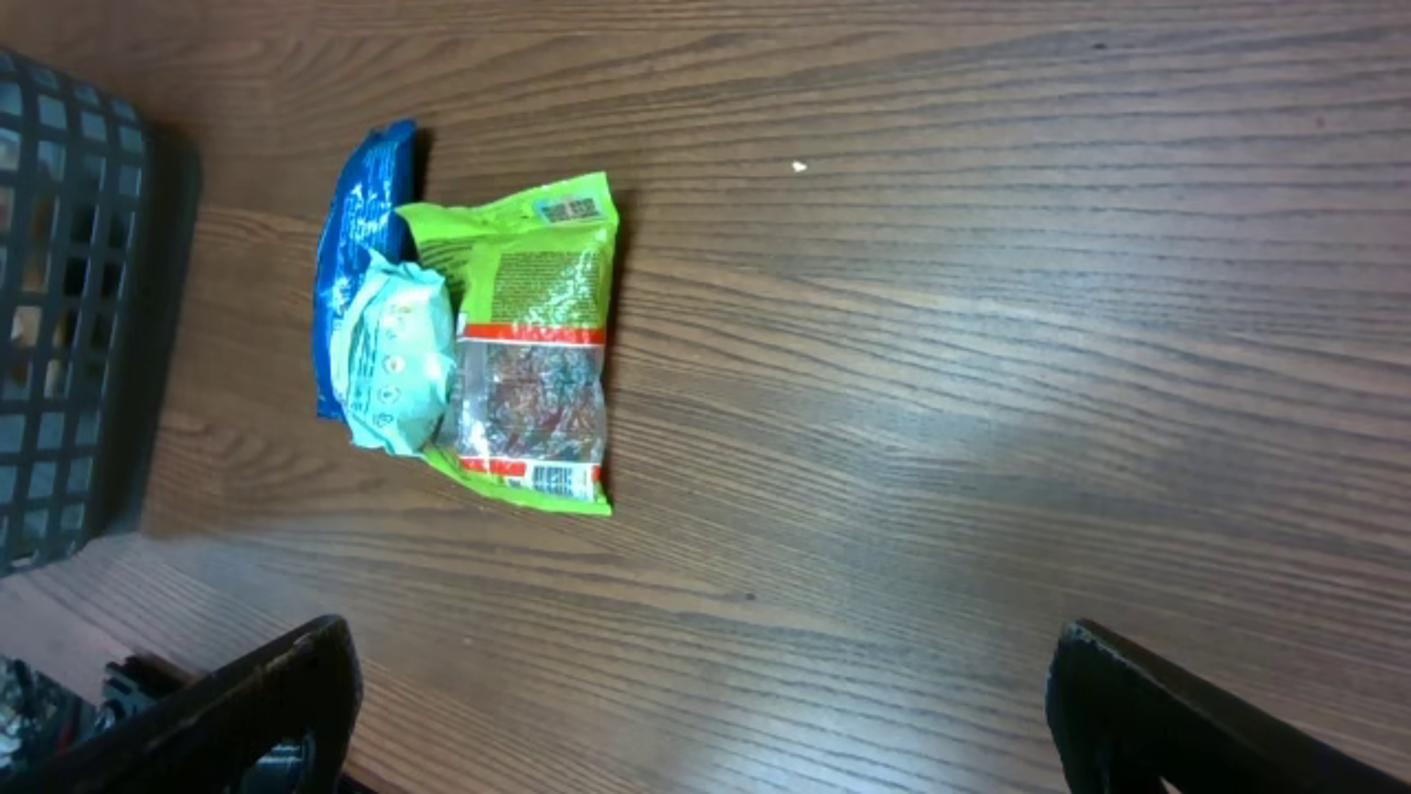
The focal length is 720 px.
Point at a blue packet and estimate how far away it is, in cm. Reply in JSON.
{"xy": [364, 230], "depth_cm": 42.8}
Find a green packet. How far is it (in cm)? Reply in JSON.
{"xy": [516, 250], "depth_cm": 38.5}
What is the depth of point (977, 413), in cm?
32.1
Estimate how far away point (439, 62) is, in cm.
44.9
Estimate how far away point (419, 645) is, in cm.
45.4
